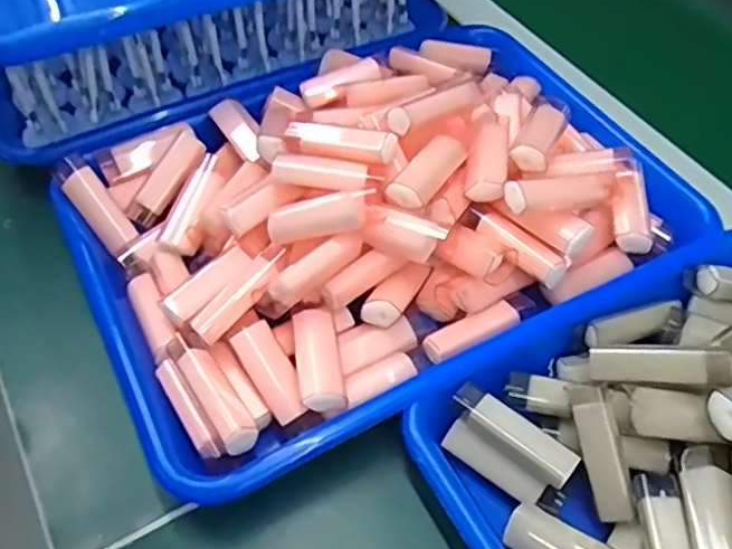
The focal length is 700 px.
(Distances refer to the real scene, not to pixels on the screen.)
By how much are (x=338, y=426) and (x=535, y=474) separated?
0.10m

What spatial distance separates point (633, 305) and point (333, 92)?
0.722ft

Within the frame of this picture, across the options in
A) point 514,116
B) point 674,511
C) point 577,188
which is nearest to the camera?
point 674,511

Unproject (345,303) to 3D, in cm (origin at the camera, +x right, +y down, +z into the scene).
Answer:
(-1.0, 1.5, 36.2)

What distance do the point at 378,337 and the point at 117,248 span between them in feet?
0.52

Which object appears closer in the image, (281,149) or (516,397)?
(516,397)

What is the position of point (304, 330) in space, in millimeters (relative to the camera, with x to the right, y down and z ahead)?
(-30, 28, 345)

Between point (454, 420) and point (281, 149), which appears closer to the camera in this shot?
point (454, 420)

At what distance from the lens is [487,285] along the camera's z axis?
1.212ft

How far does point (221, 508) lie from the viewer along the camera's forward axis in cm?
33.2

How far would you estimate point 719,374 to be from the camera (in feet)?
1.05

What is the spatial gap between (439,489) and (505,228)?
14.9cm

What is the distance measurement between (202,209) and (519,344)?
0.19 metres

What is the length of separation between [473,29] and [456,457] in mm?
321

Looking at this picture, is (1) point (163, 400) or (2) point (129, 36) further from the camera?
(2) point (129, 36)

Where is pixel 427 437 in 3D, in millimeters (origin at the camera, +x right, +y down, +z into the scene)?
(29, 77, 329)

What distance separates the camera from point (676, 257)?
14.93 inches

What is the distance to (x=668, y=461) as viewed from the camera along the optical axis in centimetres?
31.7

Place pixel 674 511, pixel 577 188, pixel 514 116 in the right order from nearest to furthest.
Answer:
pixel 674 511
pixel 577 188
pixel 514 116

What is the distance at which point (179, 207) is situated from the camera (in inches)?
15.74

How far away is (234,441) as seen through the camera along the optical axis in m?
0.31

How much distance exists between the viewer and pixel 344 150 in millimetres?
375

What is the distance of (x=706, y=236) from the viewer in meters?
0.39
